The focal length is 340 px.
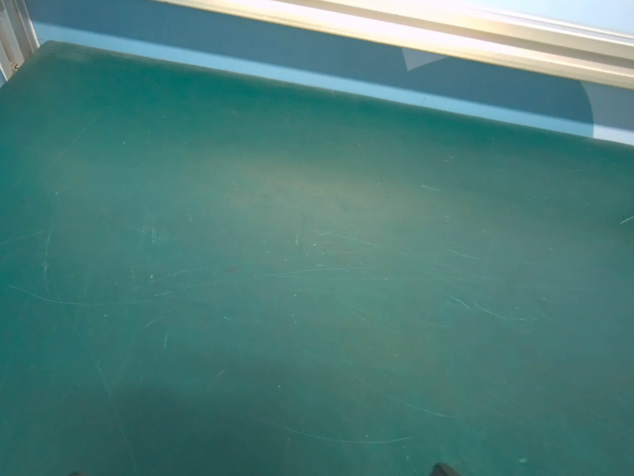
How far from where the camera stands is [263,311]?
0.192m

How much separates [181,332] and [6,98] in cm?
26.0

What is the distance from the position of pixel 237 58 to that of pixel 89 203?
23.1 centimetres

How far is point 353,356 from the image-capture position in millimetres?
189

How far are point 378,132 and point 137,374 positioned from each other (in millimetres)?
298

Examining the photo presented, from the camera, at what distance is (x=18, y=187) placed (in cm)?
19.9

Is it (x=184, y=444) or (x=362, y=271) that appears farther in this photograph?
(x=362, y=271)

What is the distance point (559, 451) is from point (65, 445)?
0.805 feet

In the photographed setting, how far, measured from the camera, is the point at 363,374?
18.4 centimetres

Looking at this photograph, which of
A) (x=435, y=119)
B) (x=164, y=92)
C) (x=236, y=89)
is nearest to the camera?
(x=164, y=92)

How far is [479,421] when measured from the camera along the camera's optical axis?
18.7cm

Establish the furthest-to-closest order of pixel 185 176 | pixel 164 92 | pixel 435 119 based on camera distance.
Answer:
pixel 435 119, pixel 164 92, pixel 185 176

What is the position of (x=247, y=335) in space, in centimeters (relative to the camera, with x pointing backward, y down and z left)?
(-17.9, 5.1, 3.9)

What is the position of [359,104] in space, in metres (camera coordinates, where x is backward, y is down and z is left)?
(-0.383, -0.128, -0.040)

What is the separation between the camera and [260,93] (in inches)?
13.80

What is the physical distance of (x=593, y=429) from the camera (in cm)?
20.4

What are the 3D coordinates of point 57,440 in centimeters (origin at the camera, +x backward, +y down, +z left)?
(-12.0, 8.3, 11.4)

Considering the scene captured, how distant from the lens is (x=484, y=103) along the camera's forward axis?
0.428 metres

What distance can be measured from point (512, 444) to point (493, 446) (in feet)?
0.037

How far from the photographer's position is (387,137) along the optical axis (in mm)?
352

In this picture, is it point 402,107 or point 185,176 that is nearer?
point 185,176

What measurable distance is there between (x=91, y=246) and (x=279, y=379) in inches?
5.43

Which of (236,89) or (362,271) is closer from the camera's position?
(362,271)
